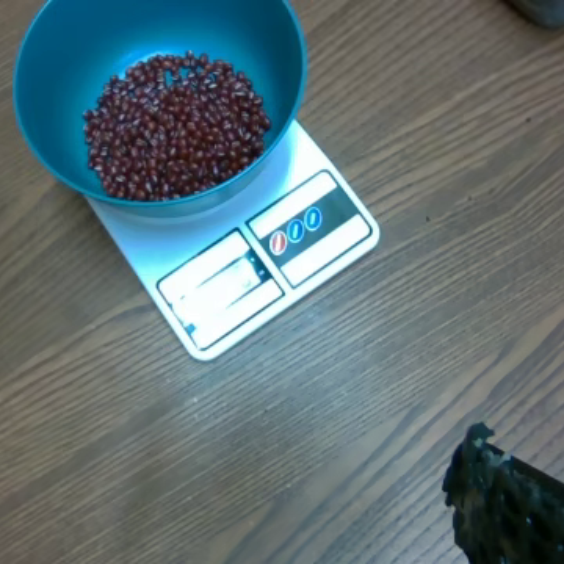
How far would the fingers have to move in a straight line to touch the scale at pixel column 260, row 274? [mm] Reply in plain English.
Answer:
The separation between the fingertips and the scale at pixel column 260, row 274 measures 251 mm.
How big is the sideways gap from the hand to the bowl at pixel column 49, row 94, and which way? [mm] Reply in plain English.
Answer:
Taken left-right from the claw, the bowl at pixel column 49, row 94 is located 105 mm to the left.
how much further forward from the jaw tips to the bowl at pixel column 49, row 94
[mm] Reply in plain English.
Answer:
Ignoring sideways offset, the bowl at pixel column 49, row 94 is ahead of the fingertips along the tool axis by 268 mm.
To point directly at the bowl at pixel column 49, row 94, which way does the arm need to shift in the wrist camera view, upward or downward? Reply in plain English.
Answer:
To face the bowl at pixel column 49, row 94 head-on, the arm should shift in its camera frame up.
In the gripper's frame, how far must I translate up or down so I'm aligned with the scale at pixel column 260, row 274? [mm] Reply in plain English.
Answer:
For the arm to point straight at the scale at pixel column 260, row 274, its up/down shift in the end effector's frame is 73 mm down.
